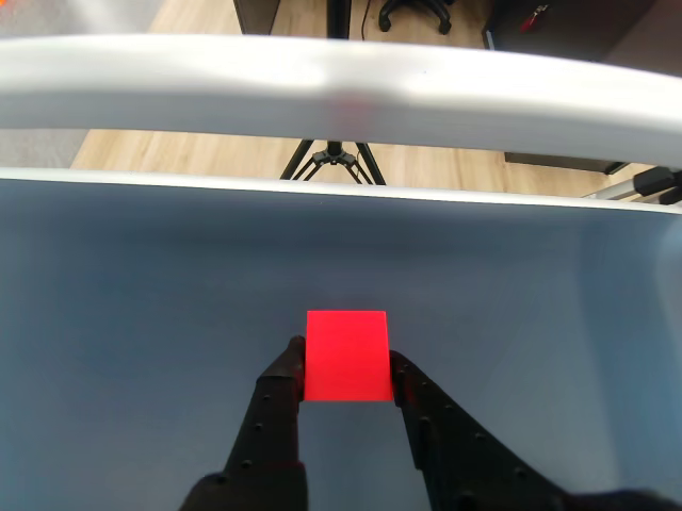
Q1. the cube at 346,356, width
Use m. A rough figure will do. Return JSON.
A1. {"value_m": 0.04}

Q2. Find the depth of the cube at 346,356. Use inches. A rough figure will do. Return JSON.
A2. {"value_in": 5}

